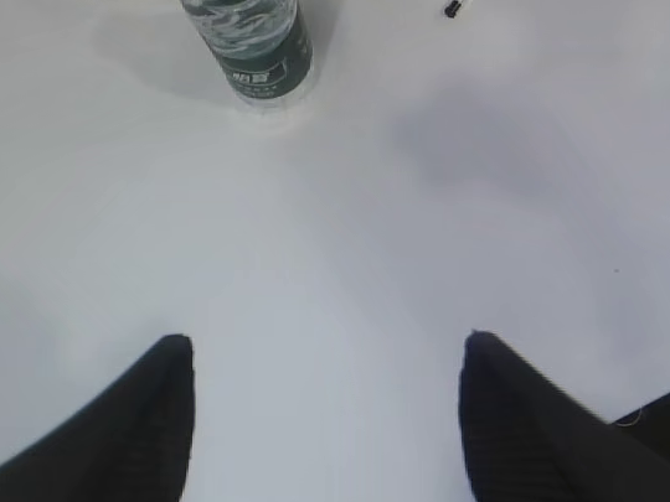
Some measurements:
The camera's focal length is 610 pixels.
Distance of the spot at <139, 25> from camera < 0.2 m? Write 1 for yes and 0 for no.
0
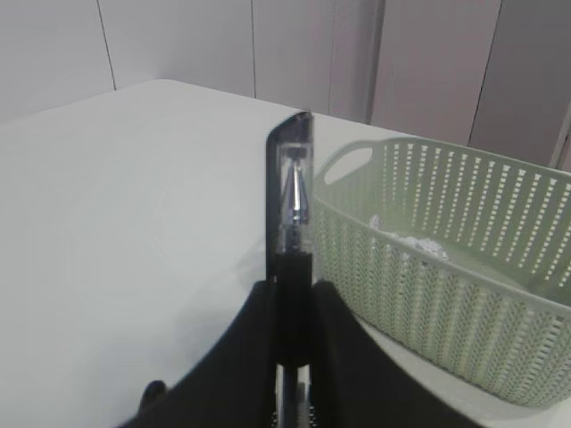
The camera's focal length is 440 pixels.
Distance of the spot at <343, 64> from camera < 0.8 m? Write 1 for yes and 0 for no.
0
